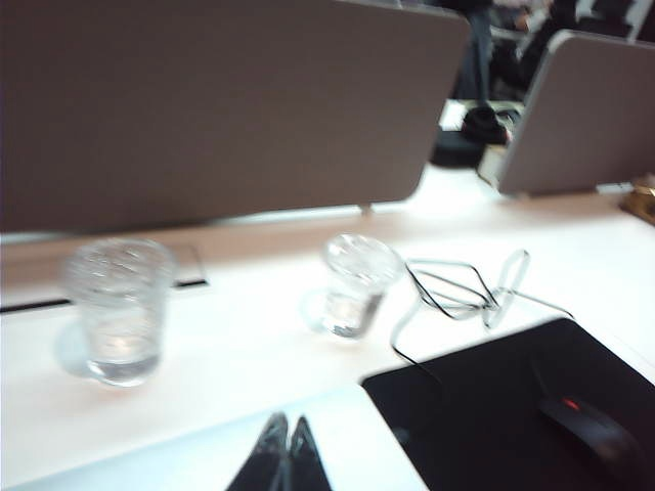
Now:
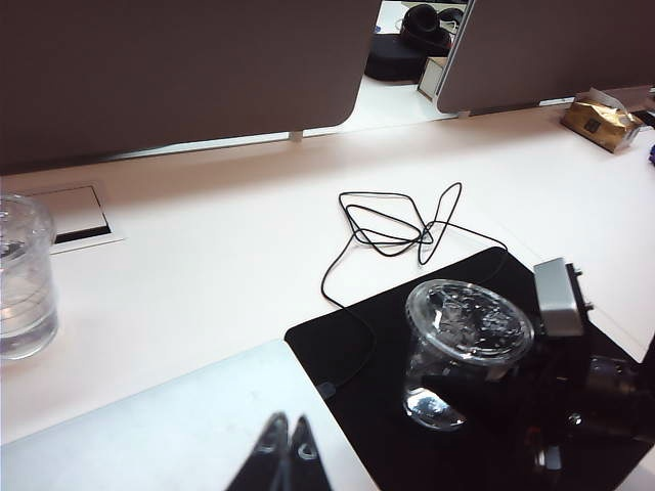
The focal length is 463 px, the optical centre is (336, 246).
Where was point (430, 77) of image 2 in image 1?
[489, 165]
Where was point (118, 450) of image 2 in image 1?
[213, 471]
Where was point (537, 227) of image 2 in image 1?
[605, 301]
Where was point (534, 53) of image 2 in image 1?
[591, 141]
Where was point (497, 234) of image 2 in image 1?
[562, 305]
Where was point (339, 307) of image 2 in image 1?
[412, 363]
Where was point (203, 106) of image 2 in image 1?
[289, 181]
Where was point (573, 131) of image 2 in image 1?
[634, 215]
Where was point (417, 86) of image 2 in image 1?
[475, 172]
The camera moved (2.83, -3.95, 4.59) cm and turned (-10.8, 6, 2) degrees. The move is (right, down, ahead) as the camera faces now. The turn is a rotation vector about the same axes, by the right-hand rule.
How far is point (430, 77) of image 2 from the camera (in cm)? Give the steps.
Match in image 1: (489, 165)
Lens distortion: small
With the camera's turn undone = (489, 165) rotated by (10.8, -6, -2) degrees = (439, 70)
Disparity in x = 439 - 430 = 9 px, too small to triangulate
Depth: about 103.7 cm
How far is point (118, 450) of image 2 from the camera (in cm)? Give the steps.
Match in image 1: (213, 471)
Lens distortion: small
With the camera's turn undone = (213, 471) rotated by (10.8, -6, -2) degrees = (176, 381)
Disparity in y = 381 - 450 = -69 px
Pixels from centre = 381 - 246 = 135 px
Depth = (focal length * move down - pixels from centre * move ahead) / disparity = (463 * (-3.95) - 135 * 4.59) / (-69) = (-1828.85 - 619.65) / (-69) = -2448.5 / (-69) = 35.5 cm
